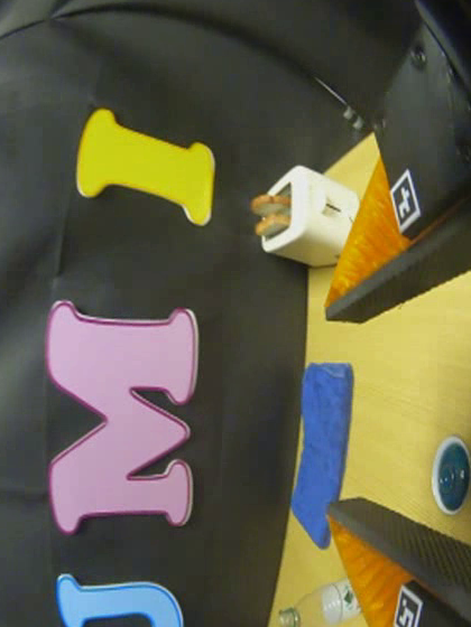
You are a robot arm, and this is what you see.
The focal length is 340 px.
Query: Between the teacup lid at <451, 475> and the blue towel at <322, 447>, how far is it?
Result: Approximately 35.0 cm.
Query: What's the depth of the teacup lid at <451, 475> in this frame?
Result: Approximately 29.1 cm.
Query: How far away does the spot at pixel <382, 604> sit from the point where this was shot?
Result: Approximately 6.6 cm.
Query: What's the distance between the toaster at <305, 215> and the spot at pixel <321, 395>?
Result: Approximately 35.6 cm.
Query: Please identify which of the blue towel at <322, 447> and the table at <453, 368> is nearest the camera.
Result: The table.
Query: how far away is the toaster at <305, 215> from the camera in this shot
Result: Approximately 51.6 cm.
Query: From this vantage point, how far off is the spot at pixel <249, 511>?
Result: Approximately 58.2 cm.
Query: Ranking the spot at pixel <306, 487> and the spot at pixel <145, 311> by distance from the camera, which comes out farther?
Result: The spot at pixel <306, 487>.
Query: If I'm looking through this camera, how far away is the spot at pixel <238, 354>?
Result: Approximately 60.1 cm.
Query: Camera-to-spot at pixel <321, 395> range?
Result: Approximately 64.9 cm.
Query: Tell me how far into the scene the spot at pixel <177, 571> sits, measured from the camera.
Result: Approximately 49.5 cm.
